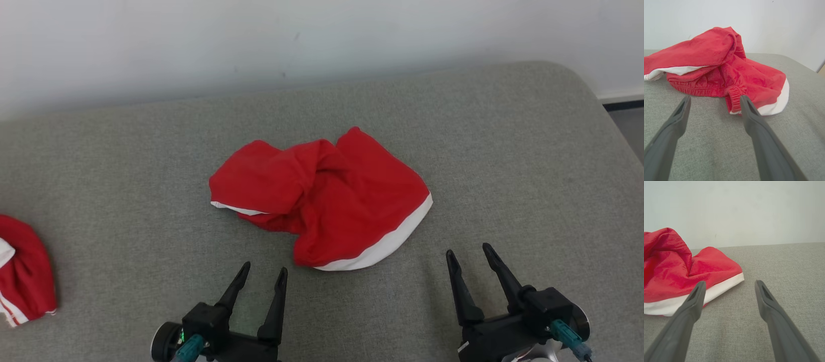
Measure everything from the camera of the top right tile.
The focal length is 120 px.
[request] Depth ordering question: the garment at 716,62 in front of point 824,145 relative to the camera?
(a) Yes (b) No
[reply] (a)
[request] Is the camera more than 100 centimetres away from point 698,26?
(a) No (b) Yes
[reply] (a)
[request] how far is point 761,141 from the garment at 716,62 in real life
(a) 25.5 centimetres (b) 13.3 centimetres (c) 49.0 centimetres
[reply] (b)
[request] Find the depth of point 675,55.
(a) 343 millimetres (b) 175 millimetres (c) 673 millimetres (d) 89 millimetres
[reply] (b)
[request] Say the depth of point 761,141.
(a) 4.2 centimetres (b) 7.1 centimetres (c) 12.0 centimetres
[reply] (b)
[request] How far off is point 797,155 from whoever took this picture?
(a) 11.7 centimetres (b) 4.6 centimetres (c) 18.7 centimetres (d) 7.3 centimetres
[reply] (c)
